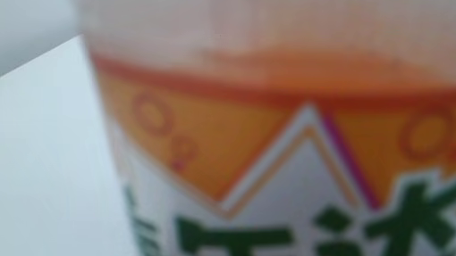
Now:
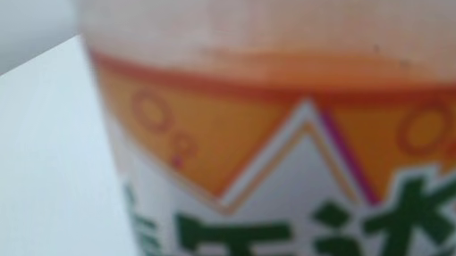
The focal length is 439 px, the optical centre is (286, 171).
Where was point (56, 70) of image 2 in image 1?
[57, 70]
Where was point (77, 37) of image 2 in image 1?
[77, 38]
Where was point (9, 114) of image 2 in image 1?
[10, 114]
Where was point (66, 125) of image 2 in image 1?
[67, 125]
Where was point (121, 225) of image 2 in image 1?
[122, 224]
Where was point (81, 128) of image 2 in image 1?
[82, 127]
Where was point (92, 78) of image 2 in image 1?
[93, 78]
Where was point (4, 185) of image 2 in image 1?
[4, 185]
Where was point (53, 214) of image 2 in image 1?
[54, 213]
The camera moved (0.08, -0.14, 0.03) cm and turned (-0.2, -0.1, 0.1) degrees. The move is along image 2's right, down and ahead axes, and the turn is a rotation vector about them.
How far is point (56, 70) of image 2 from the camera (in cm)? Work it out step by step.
In image 1: (57, 70)
Lens distortion: small
With the camera's turn undone = (57, 70) rotated by (0.2, 0.1, -0.1) degrees = (58, 69)
Shift in x = 58 − 56 = 2 px, too small to triangulate
Depth by eye ≈ 39.9 cm
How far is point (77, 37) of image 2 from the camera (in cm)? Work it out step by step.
In image 1: (77, 38)
Lens distortion: small
With the camera's turn undone = (77, 38) rotated by (0.2, 0.1, -0.1) degrees = (77, 37)
Shift in x = 77 − 77 = 0 px, too small to triangulate
Depth by eye ≈ 46.1 cm
